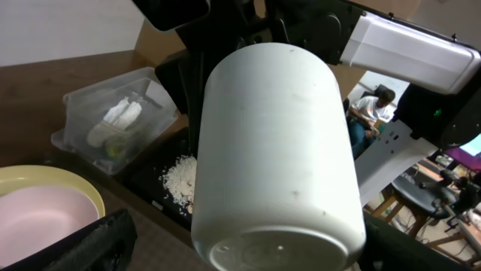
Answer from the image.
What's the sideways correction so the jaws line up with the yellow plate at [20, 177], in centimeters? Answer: left: 33.4
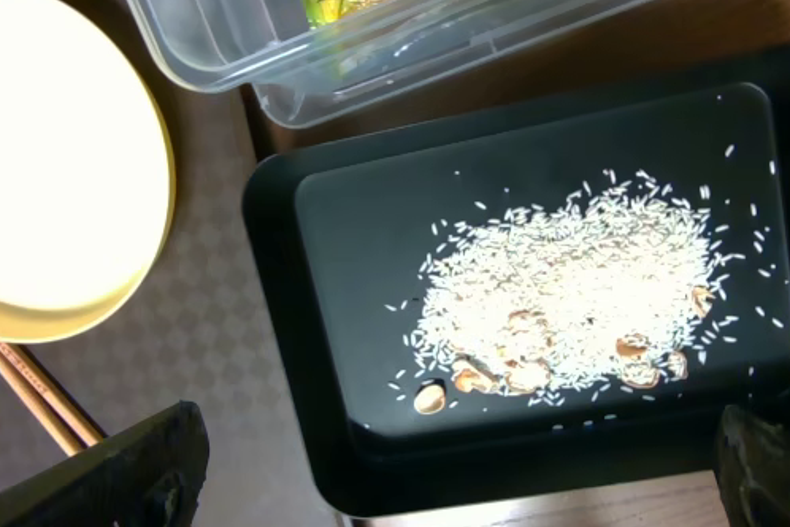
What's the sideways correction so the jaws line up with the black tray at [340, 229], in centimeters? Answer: left: 6.2
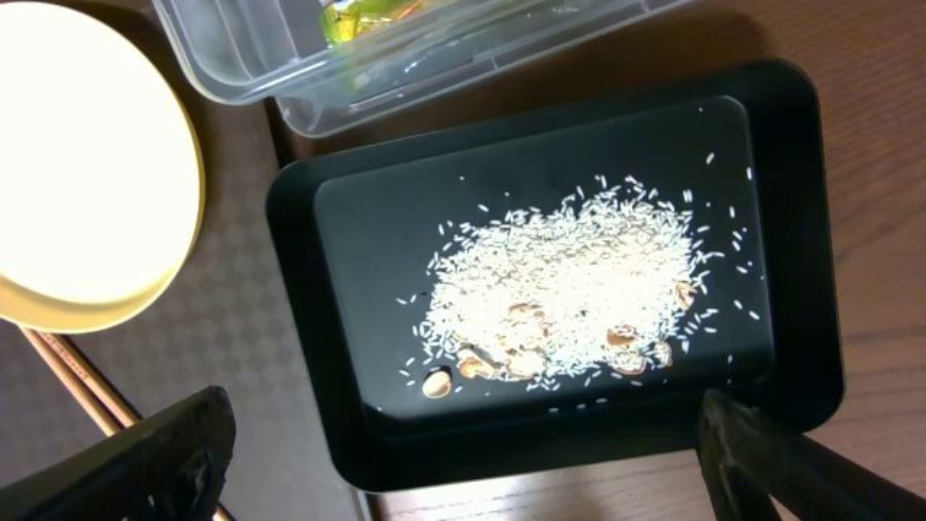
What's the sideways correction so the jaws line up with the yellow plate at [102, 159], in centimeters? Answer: left: 21.6
